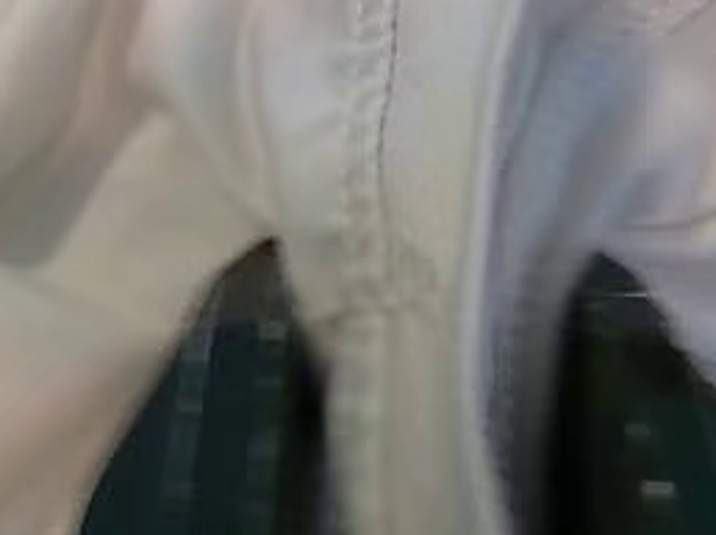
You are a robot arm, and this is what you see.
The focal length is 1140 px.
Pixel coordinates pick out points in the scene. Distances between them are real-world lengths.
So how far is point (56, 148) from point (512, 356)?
5.8 cm or so.

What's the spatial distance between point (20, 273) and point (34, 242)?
roughly 0.4 cm

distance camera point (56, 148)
Its depth is about 11.9 cm.

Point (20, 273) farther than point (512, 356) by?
Looks like 2.9 cm.

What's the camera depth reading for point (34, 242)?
About 11.7 cm.

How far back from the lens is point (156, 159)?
Roughly 11.3 cm from the viewpoint.

